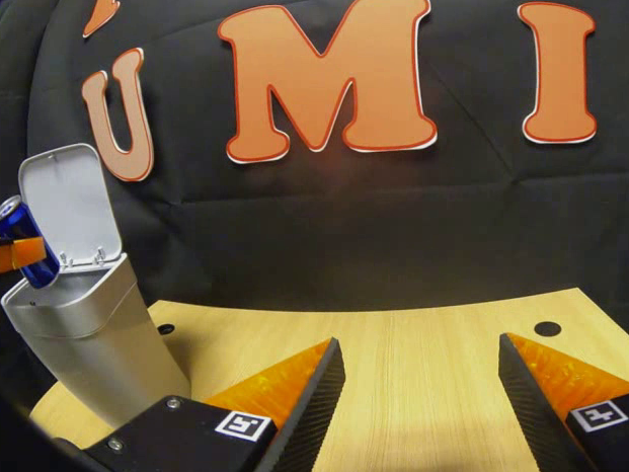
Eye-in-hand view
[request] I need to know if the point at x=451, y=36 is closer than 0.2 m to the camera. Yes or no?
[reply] no
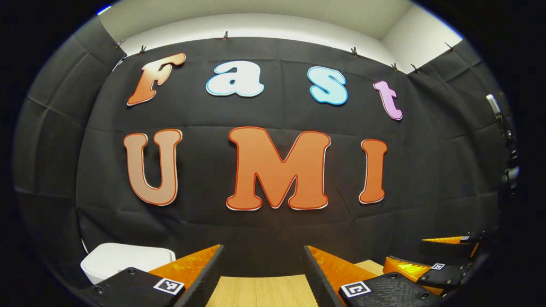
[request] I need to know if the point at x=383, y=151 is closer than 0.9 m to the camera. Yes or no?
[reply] yes
